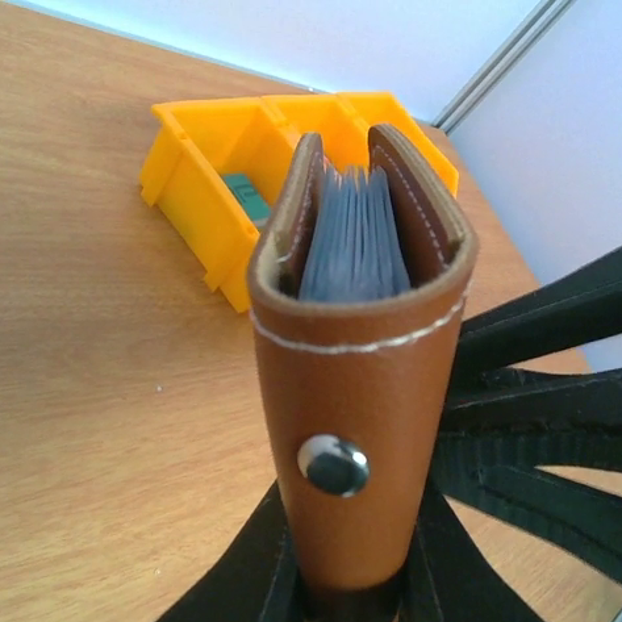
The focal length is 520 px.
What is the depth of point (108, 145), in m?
0.44
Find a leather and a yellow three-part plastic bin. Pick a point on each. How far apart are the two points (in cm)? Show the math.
Leather: at (357, 374), depth ≈ 4.3 cm
Yellow three-part plastic bin: at (221, 229), depth ≈ 38.8 cm
Offset across the image ≈ 11.9 cm
Depth offset = 38.8 - 4.3 = 34.5 cm
Total distance = √(offset across the image² + depth offset²) = √(11.9² + 34.5²) = 36.5 cm
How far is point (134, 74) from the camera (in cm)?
50.6
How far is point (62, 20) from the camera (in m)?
0.49
